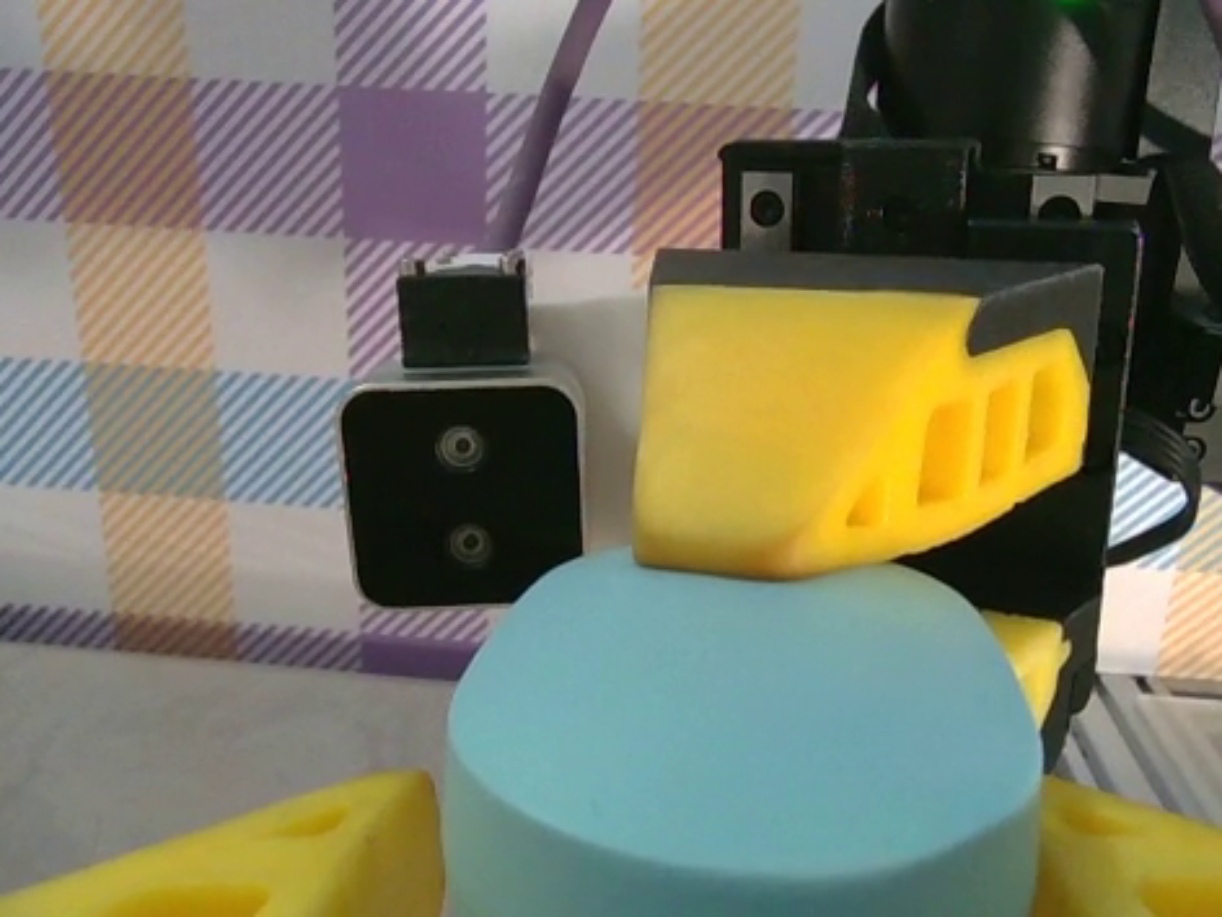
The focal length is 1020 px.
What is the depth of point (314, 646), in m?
0.696
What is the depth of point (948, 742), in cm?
7.0
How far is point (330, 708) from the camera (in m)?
0.574
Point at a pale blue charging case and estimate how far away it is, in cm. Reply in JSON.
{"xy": [741, 804], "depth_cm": 6.4}
